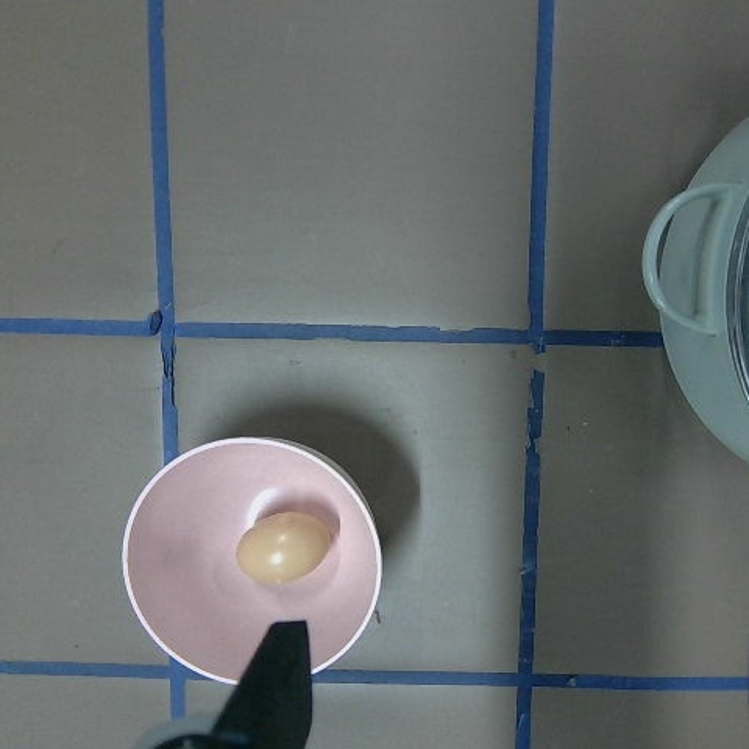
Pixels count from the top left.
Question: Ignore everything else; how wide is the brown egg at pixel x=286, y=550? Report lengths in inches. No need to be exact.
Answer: 2

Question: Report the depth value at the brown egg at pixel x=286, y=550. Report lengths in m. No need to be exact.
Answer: 0.45

